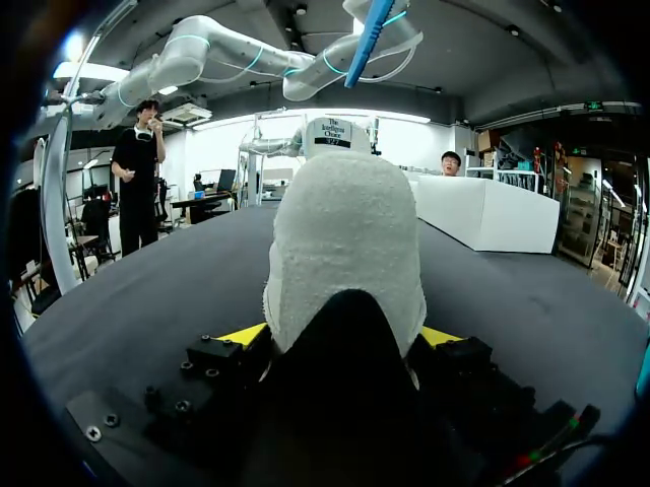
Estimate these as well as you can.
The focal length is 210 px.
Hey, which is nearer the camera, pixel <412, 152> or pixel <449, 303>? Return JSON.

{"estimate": "pixel <449, 303>"}

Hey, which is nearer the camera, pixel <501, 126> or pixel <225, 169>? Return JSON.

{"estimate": "pixel <225, 169>"}

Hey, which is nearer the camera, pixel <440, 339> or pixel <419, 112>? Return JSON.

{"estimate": "pixel <440, 339>"}

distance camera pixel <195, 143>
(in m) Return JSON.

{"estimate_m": 4.16}

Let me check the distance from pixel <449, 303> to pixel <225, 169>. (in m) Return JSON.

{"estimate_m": 2.30}

